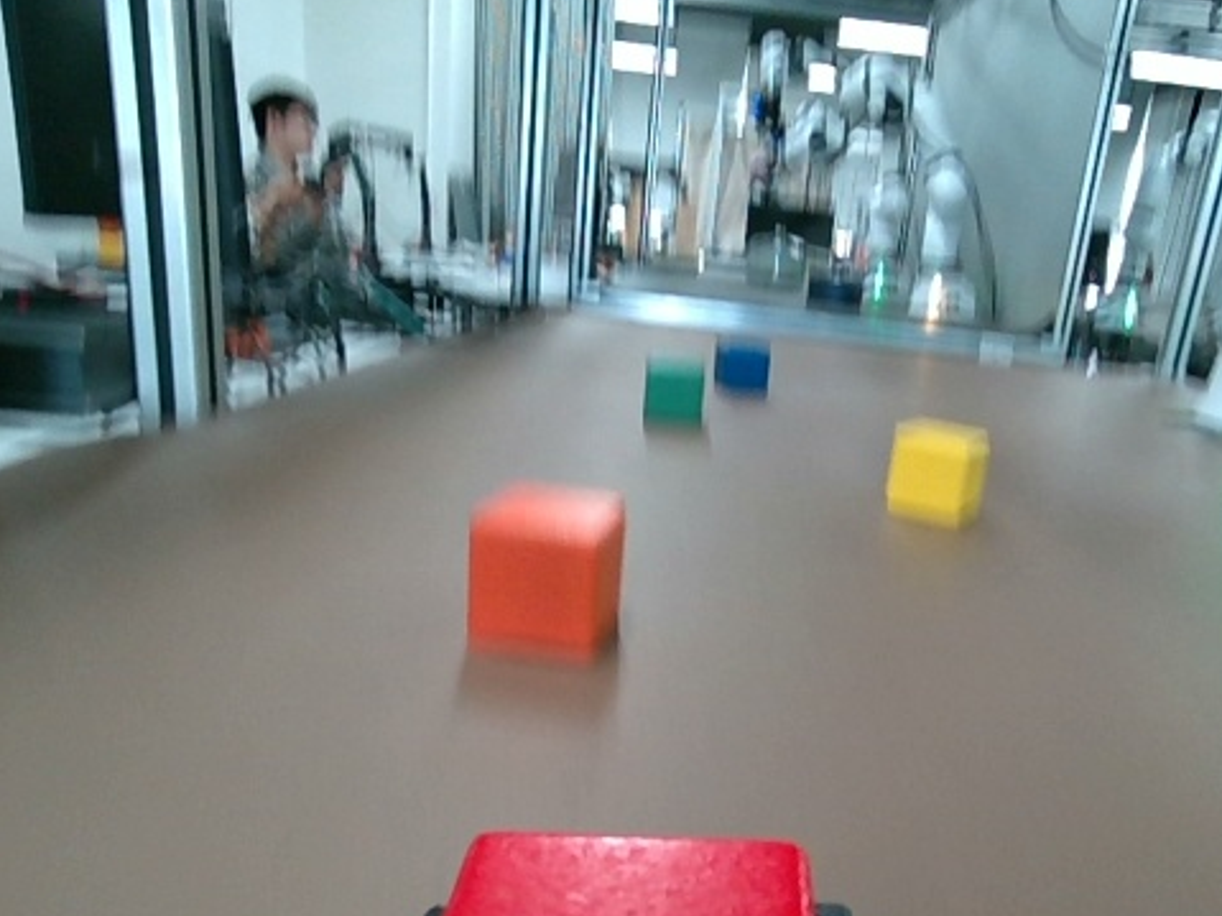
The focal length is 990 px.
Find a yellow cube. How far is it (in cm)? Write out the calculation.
Location: (940, 458)
Opposite edges: (890, 464), (983, 481)
Apparent span = sqrt((983 - 890)**2 + (481 - 464)**2) = 95 px
Physical span ~ 6.0 cm
Depth = focal length * physical span / apparent span = 990 * 6.0 / 95 = 62.5 cm
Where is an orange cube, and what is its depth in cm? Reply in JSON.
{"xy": [544, 552], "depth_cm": 35.7}
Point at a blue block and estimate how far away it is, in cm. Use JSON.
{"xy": [743, 361], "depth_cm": 106.5}
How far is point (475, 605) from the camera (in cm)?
37.1
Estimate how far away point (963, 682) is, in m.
0.392
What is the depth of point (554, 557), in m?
0.357
